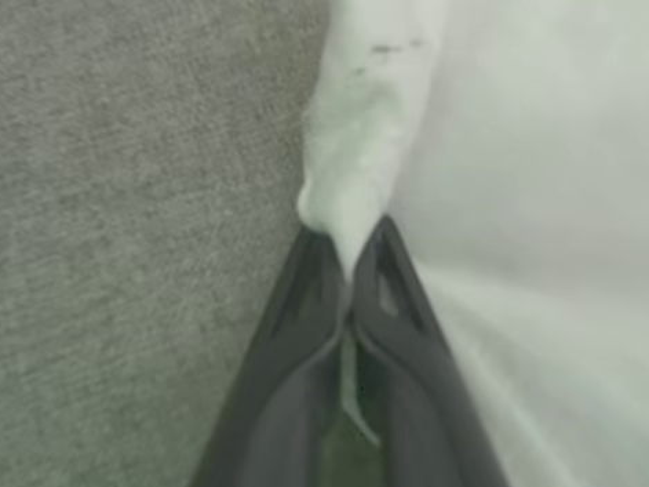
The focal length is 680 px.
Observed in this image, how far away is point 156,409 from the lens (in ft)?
0.31

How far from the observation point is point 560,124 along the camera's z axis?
10.1 cm

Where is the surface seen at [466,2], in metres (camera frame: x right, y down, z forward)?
(0.023, -0.039, 0.105)

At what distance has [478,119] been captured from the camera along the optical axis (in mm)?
100

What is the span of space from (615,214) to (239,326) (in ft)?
0.19

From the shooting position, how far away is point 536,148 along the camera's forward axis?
0.10m

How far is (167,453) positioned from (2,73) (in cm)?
6.3

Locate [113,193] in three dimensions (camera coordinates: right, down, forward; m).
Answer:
(-0.031, -0.008, 0.100)

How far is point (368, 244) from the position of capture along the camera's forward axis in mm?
89

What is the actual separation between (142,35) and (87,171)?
0.02 metres

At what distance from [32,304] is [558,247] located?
76 millimetres

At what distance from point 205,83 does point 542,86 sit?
0.171ft

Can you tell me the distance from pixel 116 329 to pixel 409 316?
0.04 metres

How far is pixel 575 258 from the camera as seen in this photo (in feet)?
0.32

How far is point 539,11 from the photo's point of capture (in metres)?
0.11

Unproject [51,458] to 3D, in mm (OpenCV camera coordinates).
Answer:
(-37, 29, 93)

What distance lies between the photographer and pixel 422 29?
0.10m

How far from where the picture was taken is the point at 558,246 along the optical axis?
9.8 centimetres
